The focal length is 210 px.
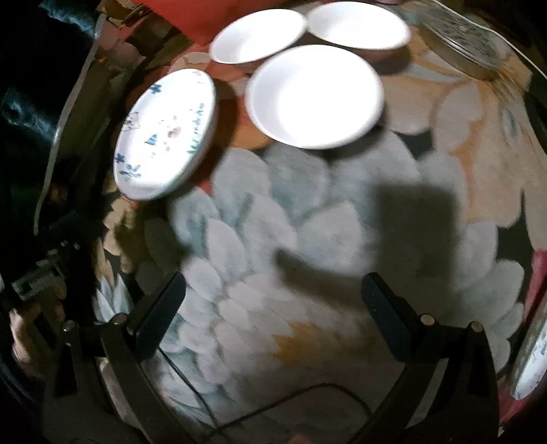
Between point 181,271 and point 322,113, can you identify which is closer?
point 322,113

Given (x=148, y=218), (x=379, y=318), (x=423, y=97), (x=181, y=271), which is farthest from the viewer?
(x=148, y=218)

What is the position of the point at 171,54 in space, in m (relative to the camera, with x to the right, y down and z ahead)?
(-0.204, -0.341, 0.302)

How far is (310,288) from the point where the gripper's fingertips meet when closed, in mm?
63

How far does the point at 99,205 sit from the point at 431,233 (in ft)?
1.662

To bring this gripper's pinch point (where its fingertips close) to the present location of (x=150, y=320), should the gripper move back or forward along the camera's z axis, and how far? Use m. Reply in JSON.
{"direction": "back", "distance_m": 0.061}

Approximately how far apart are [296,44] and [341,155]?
0.425ft

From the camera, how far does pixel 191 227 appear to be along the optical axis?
0.225 metres

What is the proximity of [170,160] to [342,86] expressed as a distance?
0.699ft

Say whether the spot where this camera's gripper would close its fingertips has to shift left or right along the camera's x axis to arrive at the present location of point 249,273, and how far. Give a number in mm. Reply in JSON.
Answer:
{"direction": "left", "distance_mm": 21}

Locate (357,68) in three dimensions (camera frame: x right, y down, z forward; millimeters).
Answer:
(73, -125, 131)

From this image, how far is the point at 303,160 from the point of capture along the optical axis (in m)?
0.189

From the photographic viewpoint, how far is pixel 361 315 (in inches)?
6.18

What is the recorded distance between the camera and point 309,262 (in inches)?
7.03

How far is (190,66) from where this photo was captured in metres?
0.269

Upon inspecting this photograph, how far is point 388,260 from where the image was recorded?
155 millimetres

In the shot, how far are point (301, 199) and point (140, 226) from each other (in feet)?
0.740

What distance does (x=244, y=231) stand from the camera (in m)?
0.202

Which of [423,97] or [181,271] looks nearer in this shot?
[423,97]

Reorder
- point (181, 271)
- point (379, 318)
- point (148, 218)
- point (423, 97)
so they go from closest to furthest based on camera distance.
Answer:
point (379, 318), point (423, 97), point (181, 271), point (148, 218)

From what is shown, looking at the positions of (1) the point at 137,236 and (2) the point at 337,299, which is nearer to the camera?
(2) the point at 337,299

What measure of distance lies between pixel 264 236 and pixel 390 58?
0.832 feet

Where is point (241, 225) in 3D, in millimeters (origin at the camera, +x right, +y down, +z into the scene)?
(-27, 7, 204)

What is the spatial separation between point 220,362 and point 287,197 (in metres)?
0.200

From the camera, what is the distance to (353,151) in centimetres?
17.3

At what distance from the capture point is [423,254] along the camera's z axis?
0.143m

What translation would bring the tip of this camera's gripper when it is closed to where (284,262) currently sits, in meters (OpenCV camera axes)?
(0.012, 0.003, 0.057)
